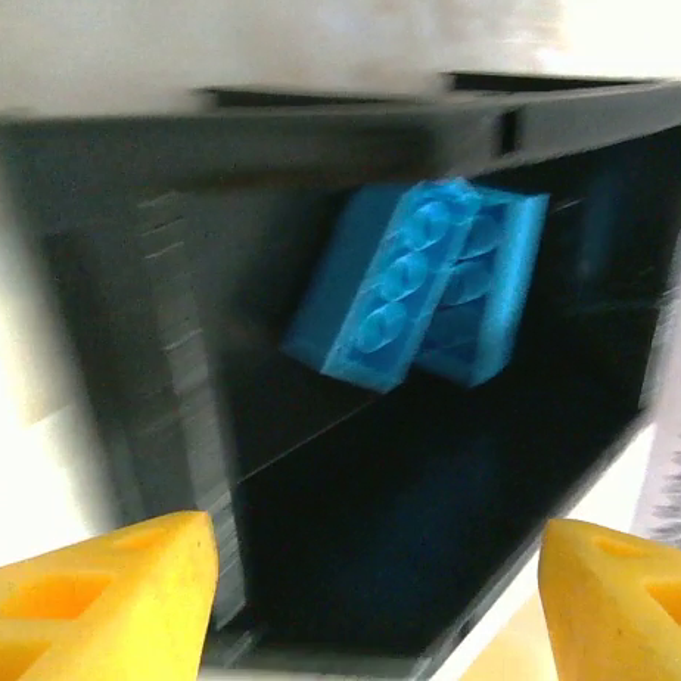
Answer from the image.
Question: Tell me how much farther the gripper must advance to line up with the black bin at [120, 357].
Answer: Approximately 1.5 cm

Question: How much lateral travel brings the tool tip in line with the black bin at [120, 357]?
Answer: 4.3 cm to the left

